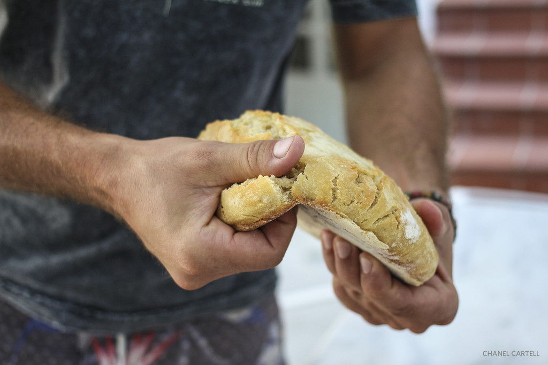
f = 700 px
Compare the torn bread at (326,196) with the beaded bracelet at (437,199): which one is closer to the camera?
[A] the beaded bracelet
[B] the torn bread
[B]
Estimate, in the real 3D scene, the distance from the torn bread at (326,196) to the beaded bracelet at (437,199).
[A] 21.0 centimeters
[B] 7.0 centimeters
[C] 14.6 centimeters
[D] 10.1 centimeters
[A]
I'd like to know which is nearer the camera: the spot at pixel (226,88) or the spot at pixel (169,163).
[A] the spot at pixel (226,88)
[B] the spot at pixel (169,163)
[B]
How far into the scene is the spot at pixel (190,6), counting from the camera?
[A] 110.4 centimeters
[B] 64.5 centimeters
[B]
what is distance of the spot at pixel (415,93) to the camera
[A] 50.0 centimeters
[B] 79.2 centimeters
[B]
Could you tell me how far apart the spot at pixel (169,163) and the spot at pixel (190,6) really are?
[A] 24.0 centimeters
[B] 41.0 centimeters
[A]
